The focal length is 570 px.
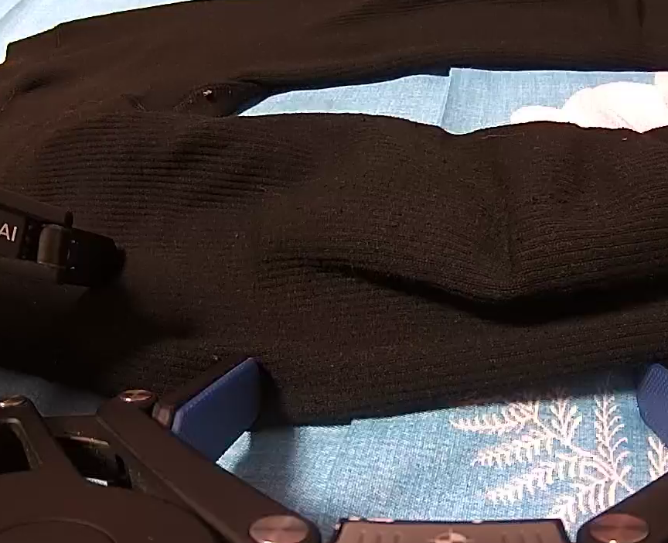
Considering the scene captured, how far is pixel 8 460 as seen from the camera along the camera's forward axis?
82 mm

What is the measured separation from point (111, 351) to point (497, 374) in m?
0.104

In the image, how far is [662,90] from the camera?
0.226 m

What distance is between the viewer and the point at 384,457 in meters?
0.134

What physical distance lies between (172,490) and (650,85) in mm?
258

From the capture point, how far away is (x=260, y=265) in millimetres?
181

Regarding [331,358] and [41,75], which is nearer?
[331,358]

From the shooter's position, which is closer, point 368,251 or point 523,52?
point 368,251

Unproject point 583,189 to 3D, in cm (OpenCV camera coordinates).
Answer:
(6.9, -2.2, 14.9)

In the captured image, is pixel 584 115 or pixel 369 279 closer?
pixel 369 279

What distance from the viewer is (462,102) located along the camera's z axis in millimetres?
248

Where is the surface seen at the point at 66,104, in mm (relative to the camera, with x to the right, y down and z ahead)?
(-180, -103, 340)

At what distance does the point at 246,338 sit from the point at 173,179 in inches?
3.52

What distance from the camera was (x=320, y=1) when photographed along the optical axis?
34.8 cm

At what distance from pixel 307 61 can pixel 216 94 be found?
1.98 inches

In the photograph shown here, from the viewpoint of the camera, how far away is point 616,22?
257mm

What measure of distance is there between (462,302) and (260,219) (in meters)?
0.076

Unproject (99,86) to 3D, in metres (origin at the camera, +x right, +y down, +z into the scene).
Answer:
(-0.157, -0.115, 0.343)

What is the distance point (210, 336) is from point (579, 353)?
0.094 meters

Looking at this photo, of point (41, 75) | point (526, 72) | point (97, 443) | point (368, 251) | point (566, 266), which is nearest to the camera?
point (97, 443)

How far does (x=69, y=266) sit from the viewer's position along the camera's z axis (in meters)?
0.154

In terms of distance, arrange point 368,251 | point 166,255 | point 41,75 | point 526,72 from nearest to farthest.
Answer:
point 368,251
point 166,255
point 526,72
point 41,75

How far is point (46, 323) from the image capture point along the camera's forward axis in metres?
0.167
